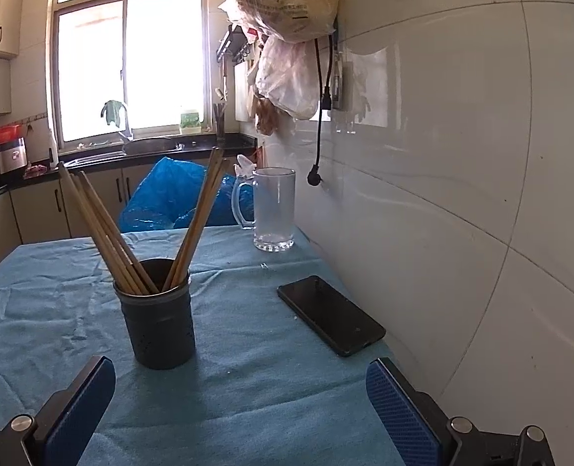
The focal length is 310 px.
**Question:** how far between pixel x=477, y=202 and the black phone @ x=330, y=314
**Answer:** 25.1 centimetres

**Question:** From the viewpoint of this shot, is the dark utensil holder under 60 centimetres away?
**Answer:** Yes

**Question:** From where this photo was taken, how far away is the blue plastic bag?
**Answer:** 87.8 centimetres

